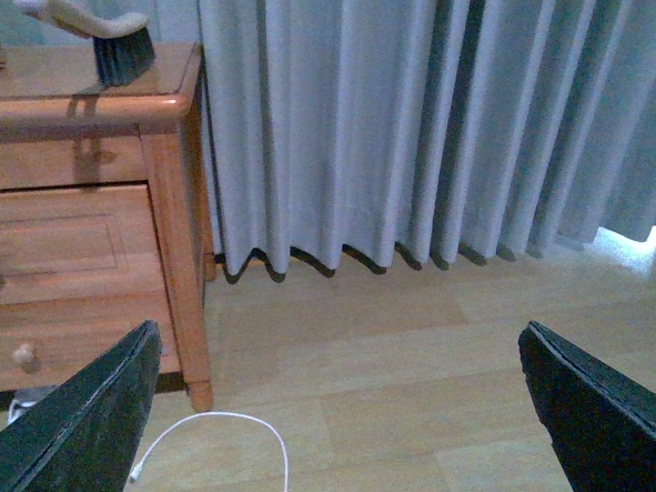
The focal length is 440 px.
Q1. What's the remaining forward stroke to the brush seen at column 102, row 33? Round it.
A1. 0.40 m

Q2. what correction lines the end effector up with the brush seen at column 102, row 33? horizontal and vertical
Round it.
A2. left 0.21 m / up 0.03 m

